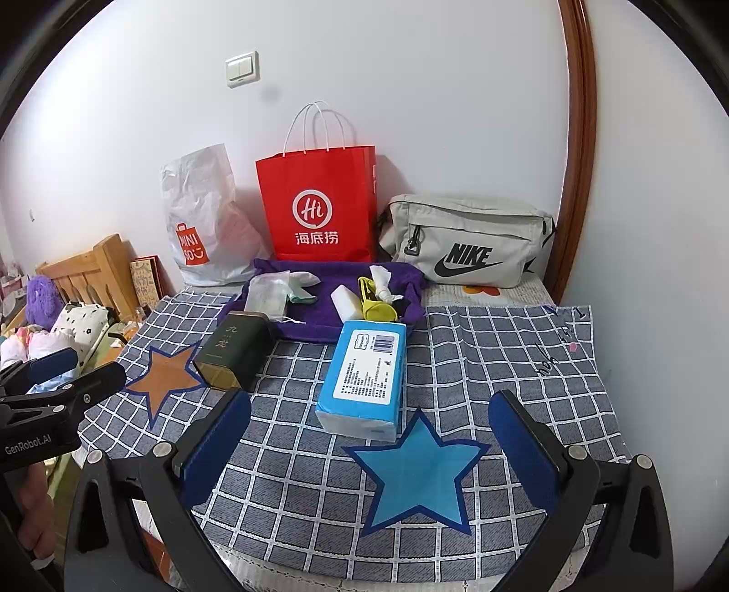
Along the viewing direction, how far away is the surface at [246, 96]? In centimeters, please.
It's roughly 48.2 cm from the lens.
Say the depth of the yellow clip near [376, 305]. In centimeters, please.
It's 42.6 cm away.
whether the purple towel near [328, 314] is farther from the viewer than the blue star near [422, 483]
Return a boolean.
True
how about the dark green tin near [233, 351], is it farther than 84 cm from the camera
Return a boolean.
False
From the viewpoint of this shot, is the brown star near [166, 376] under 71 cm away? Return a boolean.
True
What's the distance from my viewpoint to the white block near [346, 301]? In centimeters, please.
The camera is 45.0 cm from the white block near [346, 301].
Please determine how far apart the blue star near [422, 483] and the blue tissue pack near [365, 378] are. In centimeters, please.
It's about 13.9 cm.
